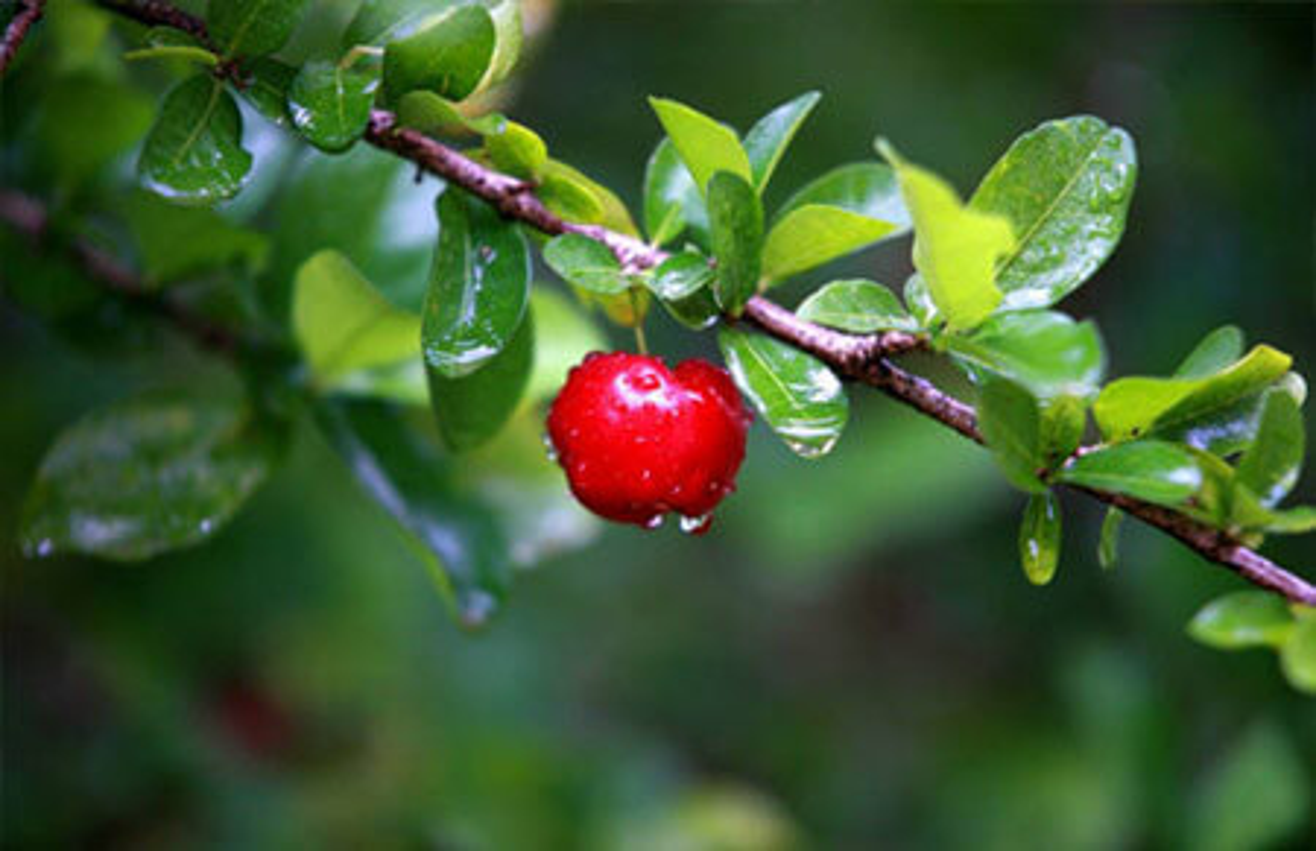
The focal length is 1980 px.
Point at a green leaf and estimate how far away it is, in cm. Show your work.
Position in the image: (147, 478)
Edges: (21, 524), (273, 434)
Size in the image = sqrt((273 - 21)^2 + (524 - 434)^2) = 268 px
Actual size: about 2.9 cm
Depth = focal length * actual size / size in the image = 1980 * 2.9 / 268 = 21.4 cm
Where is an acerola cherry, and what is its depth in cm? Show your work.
Position in the image: (650, 437)
Edges: (551, 413), (744, 457)
Size in the image = sqrt((744 - 551)^2 + (457 - 413)^2) = 198 px
Actual size: about 1.9 cm
Depth = focal length * actual size / size in the image = 1980 * 1.9 / 198 = 19.0 cm
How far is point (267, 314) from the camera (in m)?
0.23
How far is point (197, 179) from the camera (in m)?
0.17
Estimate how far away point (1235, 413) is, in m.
0.17
